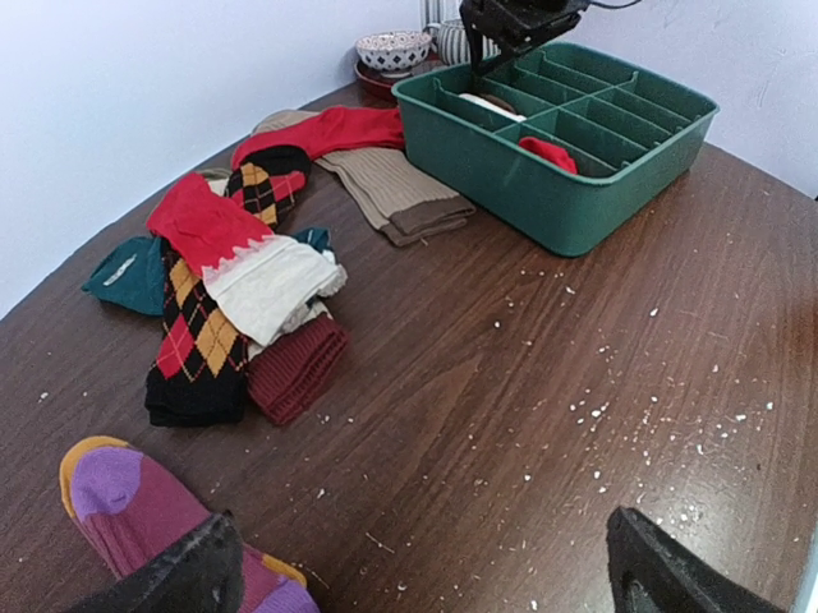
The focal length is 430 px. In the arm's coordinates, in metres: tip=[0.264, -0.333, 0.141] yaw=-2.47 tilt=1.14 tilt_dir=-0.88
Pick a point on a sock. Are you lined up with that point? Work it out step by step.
Sock: pixel (288, 377)
Going straight down, the gripper lands at: (438, 584)
Offset right in the picture ≈ -0.092 m
Offset up in the picture ≈ 0.118 m
Picture right, in the arm's axes = (cos(yaw), sin(yaw)) = (cos(-2.47), sin(-2.47)) = (-0.783, -0.622)
Picture up, in the arm's axes = (-sin(yaw), cos(yaw)) = (0.622, -0.783)
Move = offset right × picture right + offset up × picture up = -0.092 × (-0.783, -0.622) + 0.118 × (0.622, -0.783) = (0.145, -0.035) m
Target = tip + move = (0.264, -0.333) + (0.145, -0.035) = (0.409, -0.368) m
Distance to move = √(0.145² + (-0.035)²) = 0.149 m
Lined up (within 0.02 m)? 0.149 ≥ 0.02, so no
